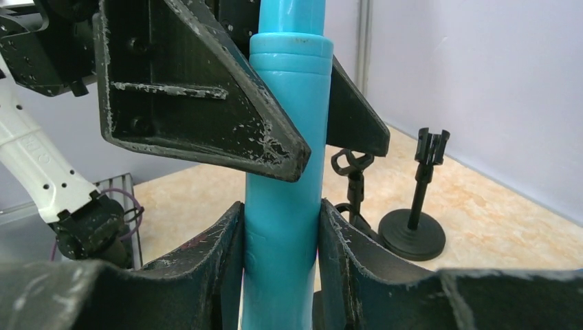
Tell me the distance from the viewpoint to point (268,128).
A) 3.5 in B) 2.2 in
Answer: A) 3.5 in
Report the point-to-point distance between point (235,285) and point (292,225).
A) 2.0 in B) 0.7 in C) 1.2 in D) 0.4 in
Answer: C) 1.2 in
How far from point (268,128) is point (393,269)?
A) 2.0 in B) 3.1 in
Answer: A) 2.0 in
If I'm looking through this camera, how far away is point (235,285)?
A) 4.3 in B) 2.5 in C) 0.8 in D) 1.4 in
Answer: A) 4.3 in
Work out whether point (359,189) or point (292,225) is the more distant one.
A) point (292,225) B) point (359,189)
Answer: B) point (359,189)
how far between point (178,188) and point (418,104)
A) 12.9 in B) 6.5 in C) 25.7 in
Answer: C) 25.7 in
please estimate depth for point (418,104)
A) 31.4 in B) 21.1 in
Answer: A) 31.4 in
What's the depth to point (178,188)?
A) 27.4 in B) 14.9 in
Answer: A) 27.4 in
